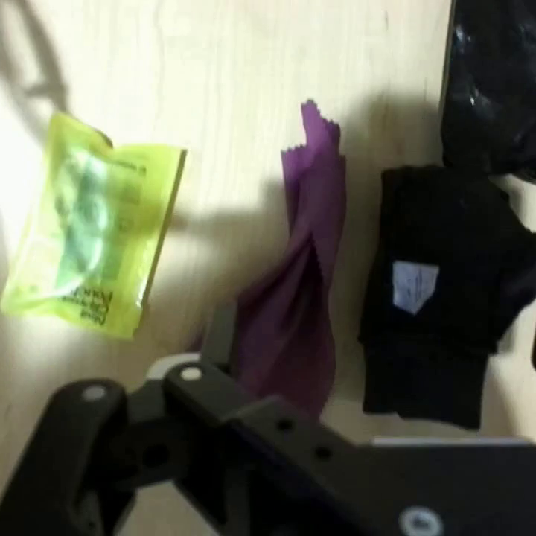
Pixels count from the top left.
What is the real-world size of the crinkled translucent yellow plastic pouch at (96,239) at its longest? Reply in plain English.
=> About 91 mm, I think.
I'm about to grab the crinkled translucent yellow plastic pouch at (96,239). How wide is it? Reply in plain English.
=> That'd be about 64 mm.
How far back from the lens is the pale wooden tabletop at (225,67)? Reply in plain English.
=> 285 mm.
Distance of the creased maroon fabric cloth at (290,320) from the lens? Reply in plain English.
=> 294 mm.
